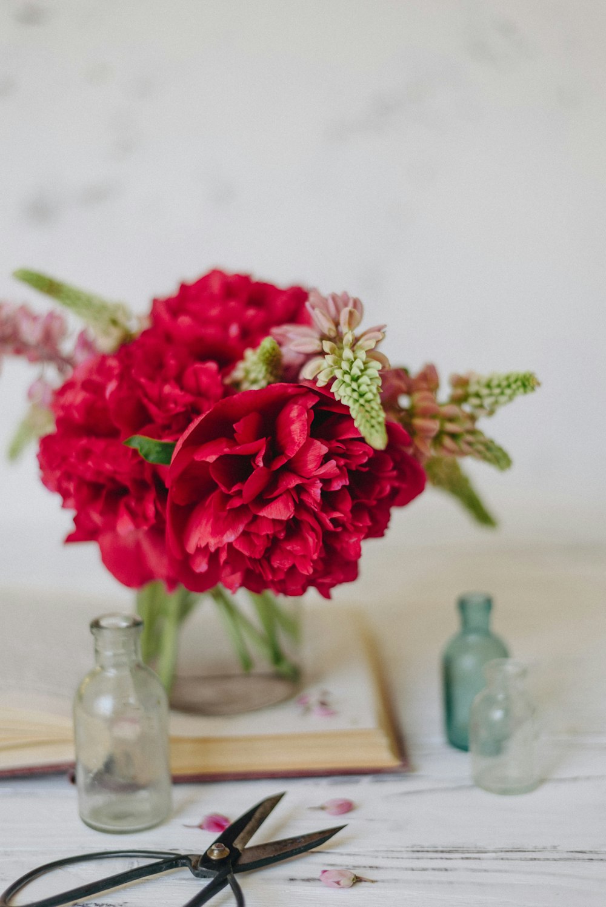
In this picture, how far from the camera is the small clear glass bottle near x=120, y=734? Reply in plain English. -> I'd say 60.2 centimetres.
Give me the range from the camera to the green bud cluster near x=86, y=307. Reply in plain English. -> 66.3 centimetres.
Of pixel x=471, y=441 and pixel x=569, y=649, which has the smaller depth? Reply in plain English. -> Should be pixel x=471, y=441.
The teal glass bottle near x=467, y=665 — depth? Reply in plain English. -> It's roughly 68.1 centimetres from the lens.
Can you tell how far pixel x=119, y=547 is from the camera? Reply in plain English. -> It's roughly 60.9 centimetres from the lens.
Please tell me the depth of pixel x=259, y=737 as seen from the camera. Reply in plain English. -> Around 65.3 centimetres.
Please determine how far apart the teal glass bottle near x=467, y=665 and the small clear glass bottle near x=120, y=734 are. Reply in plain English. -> 18.7 centimetres or so.
